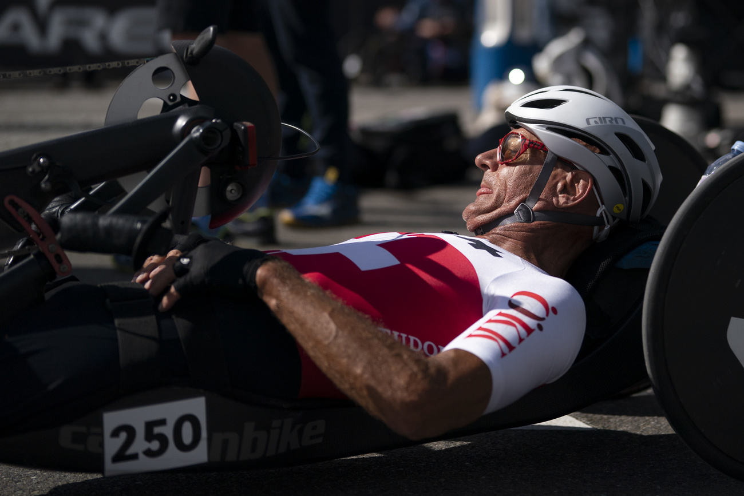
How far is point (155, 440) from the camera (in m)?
1.968
